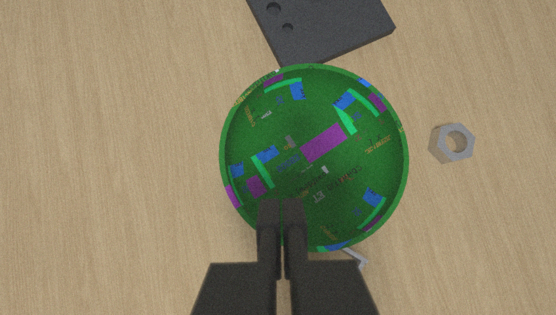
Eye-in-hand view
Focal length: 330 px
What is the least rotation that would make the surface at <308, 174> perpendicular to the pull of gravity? 0°
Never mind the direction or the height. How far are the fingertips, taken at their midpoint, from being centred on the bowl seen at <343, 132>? 7.1 cm
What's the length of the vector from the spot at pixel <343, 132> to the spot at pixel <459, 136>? 12.6 cm
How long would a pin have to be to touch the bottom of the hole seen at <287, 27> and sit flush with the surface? 0.8 cm
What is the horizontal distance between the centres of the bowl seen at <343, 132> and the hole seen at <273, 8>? 17.7 cm
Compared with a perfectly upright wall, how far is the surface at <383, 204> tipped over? 9°
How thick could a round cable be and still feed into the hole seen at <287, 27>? 1.2 cm
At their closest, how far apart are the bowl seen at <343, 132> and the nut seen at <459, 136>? 5.9 cm
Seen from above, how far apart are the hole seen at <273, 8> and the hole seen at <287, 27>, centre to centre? 2.8 cm
